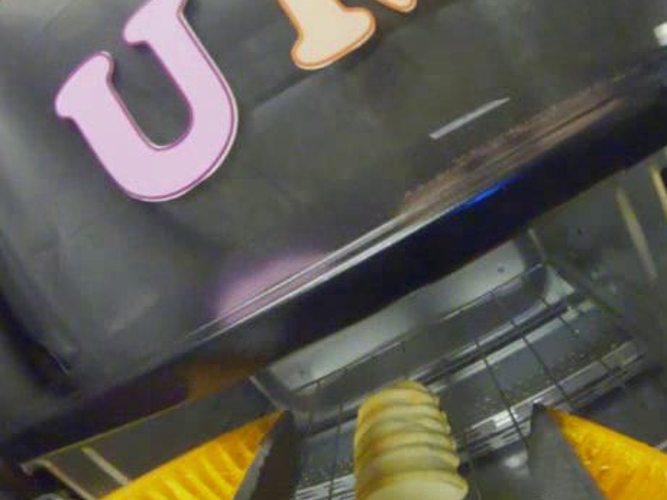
**Work out which of the surface at x=647, y=172 and the surface at x=559, y=71 is closer to the camera.**
Comparing how far the surface at x=647, y=172 and the surface at x=559, y=71 are from the camera, the nearer is the surface at x=647, y=172.

**How far is the surface at x=172, y=470 from me, looking through this camera? A rough figure will do.**
From the viewpoint of this photo, the surface at x=172, y=470 is 11 cm away.

**What's the depth of the surface at x=420, y=220 in this frame? A rough figure will do.**
The surface at x=420, y=220 lies at roughly 10 cm from the camera.

